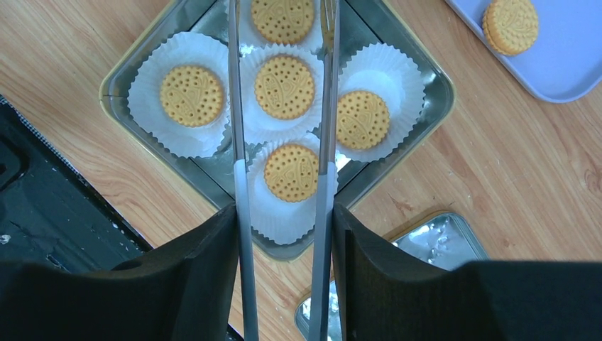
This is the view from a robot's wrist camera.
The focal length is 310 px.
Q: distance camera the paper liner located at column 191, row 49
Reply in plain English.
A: Roughly 23.0 cm.
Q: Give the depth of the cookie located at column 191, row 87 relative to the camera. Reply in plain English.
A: That's 23.4 cm.
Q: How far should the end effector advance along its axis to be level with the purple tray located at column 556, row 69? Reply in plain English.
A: Something like 15.2 cm.
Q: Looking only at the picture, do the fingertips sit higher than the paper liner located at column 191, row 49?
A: No.
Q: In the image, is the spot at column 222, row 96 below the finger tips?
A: No.
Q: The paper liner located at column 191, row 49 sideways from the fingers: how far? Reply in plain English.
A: Estimate: 7.6 cm left.
